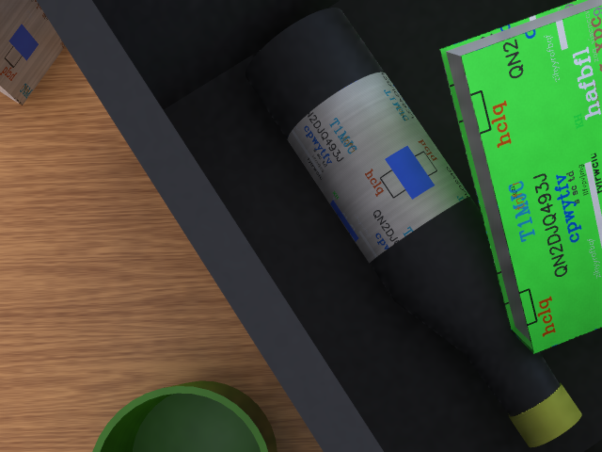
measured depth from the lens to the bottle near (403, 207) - 0.402 m.
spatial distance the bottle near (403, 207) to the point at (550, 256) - 0.071 m.
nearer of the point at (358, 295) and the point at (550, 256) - The point at (550, 256).
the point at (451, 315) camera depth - 0.406 m.
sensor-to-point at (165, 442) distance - 0.444 m.
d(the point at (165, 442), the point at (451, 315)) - 0.161 m.
